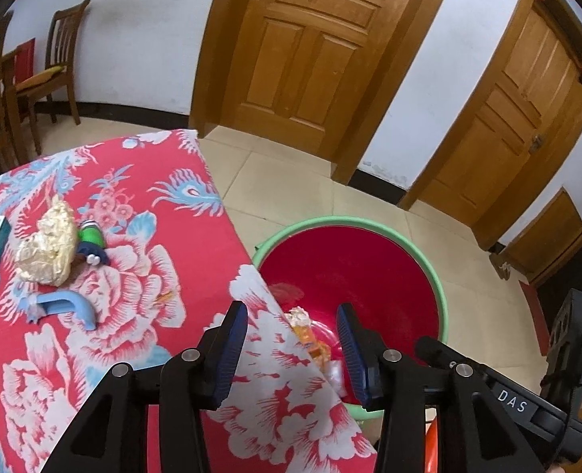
(1) What's the range from the camera to pixel x=490, y=143?
Solution: 114.8 centimeters
(2) If I'm looking through this camera, how far away is pixel x=161, y=114?
Solution: 119.2 centimeters
(3) Any idea how far pixel x=142, y=262 is from pixel x=490, y=143?
Solution: 184.2 centimeters
(4) Pixel x=479, y=267 or pixel x=142, y=262, which one's closer?
Solution: Pixel x=142, y=262
(5) How far are pixel x=479, y=267 and pixel x=360, y=78 from each other?
Solution: 144.9 centimeters
(6) I need the actual distance from pixel x=192, y=286 to pixel x=203, y=325, not the on-screen one.
Solution: 3.2 centimeters
(7) What's the z-distance of pixel x=203, y=325 from the camera?
Solution: 15.8 centimeters
(8) What's the range from the camera to pixel x=192, y=286?
Solution: 17.4 centimeters
